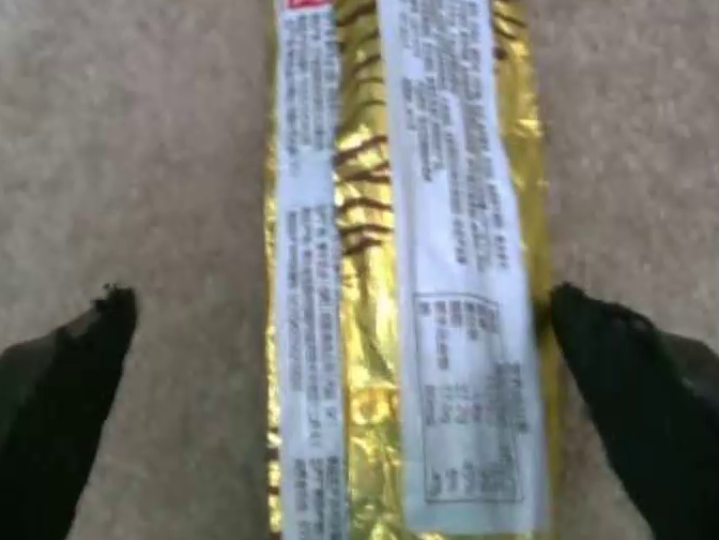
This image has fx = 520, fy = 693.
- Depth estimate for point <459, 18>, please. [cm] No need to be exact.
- Approximately 14cm.
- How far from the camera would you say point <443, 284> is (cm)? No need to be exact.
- 12cm, roughly.
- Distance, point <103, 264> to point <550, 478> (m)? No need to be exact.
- Roughly 0.12m.
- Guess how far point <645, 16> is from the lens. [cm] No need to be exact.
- I'd estimate 16cm.
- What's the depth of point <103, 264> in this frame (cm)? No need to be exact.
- Its depth is about 14cm.
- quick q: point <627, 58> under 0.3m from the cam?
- yes
